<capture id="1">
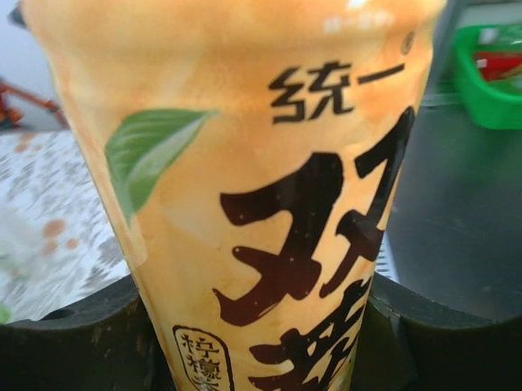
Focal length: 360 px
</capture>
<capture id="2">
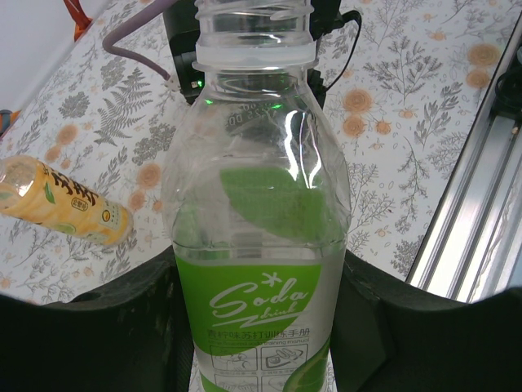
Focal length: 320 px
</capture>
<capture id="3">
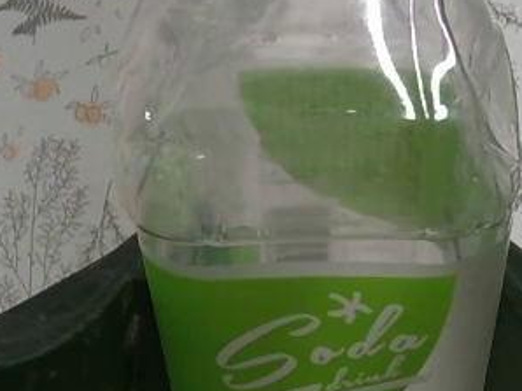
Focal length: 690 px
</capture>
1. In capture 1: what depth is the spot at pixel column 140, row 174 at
Depth: 5.3 centimetres.
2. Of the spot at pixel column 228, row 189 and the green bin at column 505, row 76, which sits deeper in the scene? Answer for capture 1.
the green bin at column 505, row 76
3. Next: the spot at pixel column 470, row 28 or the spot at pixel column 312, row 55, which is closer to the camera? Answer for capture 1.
The spot at pixel column 312, row 55 is closest.
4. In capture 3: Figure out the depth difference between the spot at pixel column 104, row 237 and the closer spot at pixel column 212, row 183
About 32.0 centimetres.
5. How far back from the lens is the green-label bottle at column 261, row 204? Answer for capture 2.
It's roughly 8.1 centimetres from the lens.
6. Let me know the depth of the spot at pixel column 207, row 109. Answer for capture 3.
I'd estimate 8.3 centimetres.
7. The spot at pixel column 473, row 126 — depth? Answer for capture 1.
Approximately 71.1 centimetres.
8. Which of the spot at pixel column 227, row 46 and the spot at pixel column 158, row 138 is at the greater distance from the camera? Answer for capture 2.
Looks like the spot at pixel column 158, row 138.
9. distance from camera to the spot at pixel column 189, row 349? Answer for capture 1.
About 7.4 centimetres from the camera.
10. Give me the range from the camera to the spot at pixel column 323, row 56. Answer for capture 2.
The camera is 49.4 centimetres from the spot at pixel column 323, row 56.
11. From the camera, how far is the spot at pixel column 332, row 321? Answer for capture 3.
Roughly 8.8 centimetres.
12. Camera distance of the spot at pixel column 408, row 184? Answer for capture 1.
63.2 centimetres.
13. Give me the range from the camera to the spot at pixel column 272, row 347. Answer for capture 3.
Depth: 9.2 centimetres.
